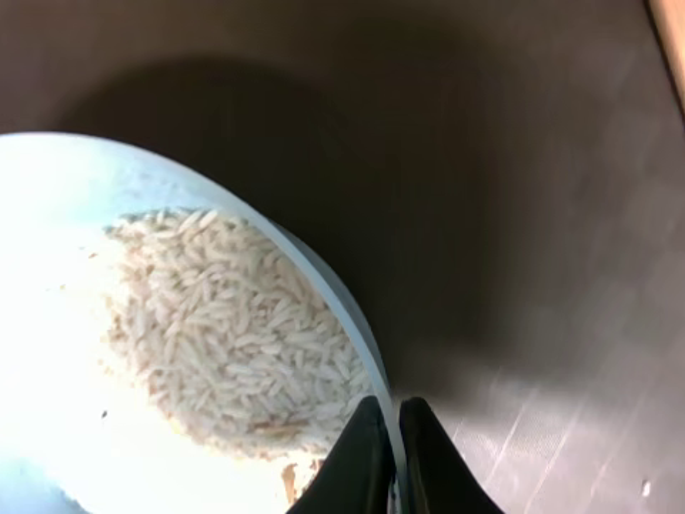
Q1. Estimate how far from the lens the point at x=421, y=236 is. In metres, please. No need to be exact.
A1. 0.11

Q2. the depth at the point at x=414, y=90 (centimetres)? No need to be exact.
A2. 11

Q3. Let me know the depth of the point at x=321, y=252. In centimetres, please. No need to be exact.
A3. 12

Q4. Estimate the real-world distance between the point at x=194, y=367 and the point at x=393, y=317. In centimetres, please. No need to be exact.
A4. 5

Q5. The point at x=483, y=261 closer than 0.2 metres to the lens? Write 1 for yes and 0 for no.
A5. 1

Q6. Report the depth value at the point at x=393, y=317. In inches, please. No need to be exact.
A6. 5

